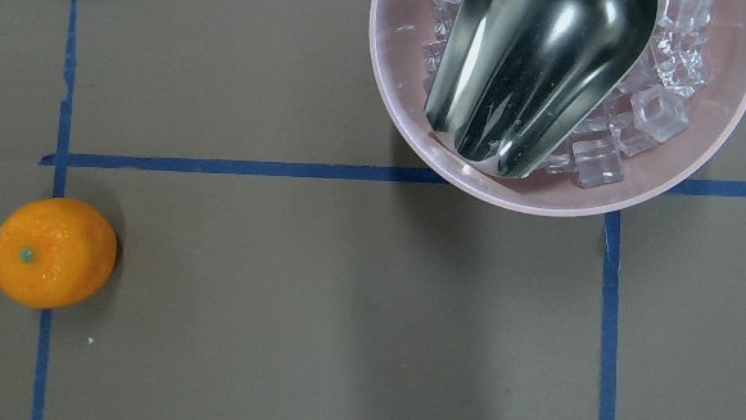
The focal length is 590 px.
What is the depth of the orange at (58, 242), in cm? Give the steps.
Physical size ≈ 7.2 cm
Endpoints: (58, 198), (58, 306)
Apparent size = 306 - 198 = 108 px
Distance from the camera = focal length · physical size / apparent size = 590 · 7.2 / 108 = 39.3 cm
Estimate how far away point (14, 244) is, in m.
0.389
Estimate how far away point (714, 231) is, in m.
0.377
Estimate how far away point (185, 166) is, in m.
0.434
